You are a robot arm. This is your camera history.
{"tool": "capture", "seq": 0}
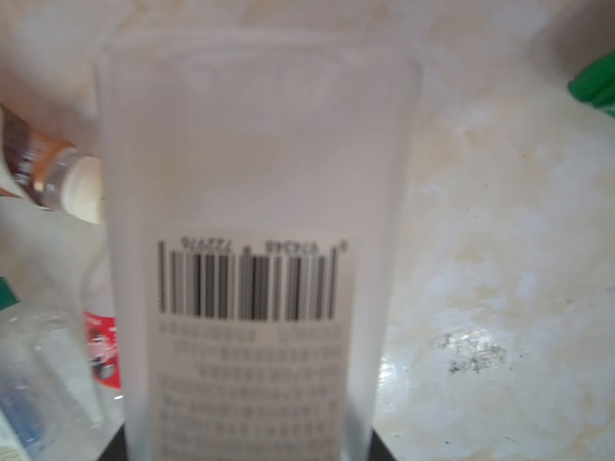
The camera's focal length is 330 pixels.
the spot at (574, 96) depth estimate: 0.15 m
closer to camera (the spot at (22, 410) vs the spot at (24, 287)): the spot at (22, 410)
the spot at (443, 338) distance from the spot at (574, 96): 0.11 m
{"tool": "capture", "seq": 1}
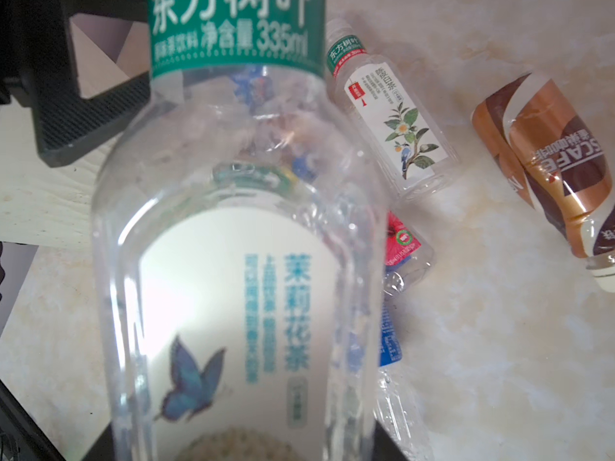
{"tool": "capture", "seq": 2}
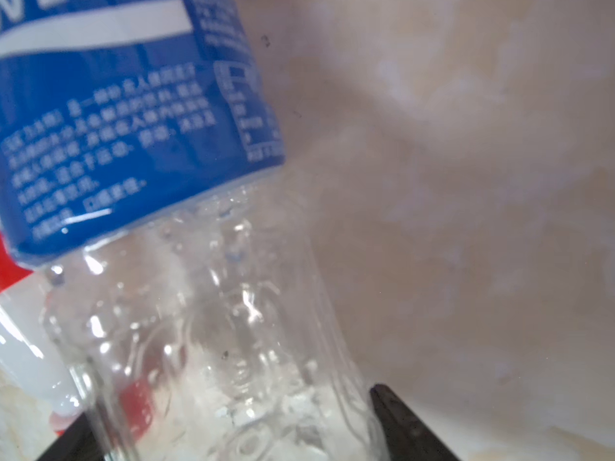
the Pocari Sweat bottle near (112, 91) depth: 0.05 m
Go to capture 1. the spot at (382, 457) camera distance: 0.07 m
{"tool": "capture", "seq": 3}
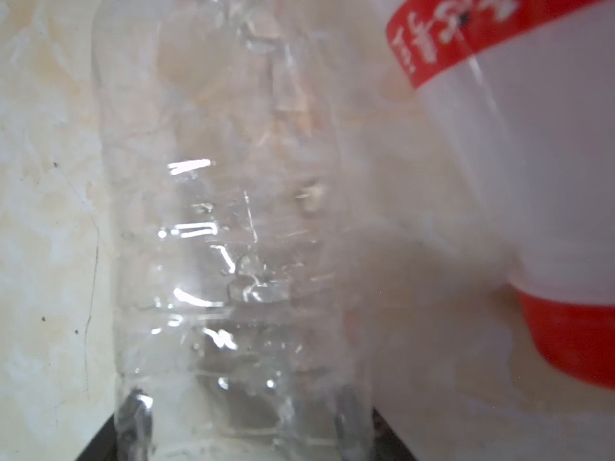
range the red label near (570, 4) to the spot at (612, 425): 0.09 m
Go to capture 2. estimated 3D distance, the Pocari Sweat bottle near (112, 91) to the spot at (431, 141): 0.09 m
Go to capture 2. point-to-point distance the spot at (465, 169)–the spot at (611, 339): 0.06 m
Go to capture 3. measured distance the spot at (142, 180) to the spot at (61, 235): 0.04 m
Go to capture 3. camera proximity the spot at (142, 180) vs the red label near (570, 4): the red label near (570, 4)
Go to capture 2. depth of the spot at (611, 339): 0.11 m
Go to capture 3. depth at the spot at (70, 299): 0.12 m
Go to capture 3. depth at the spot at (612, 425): 0.10 m
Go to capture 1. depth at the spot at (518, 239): 0.33 m
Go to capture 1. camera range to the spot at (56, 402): 0.42 m
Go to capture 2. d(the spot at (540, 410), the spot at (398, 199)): 0.07 m
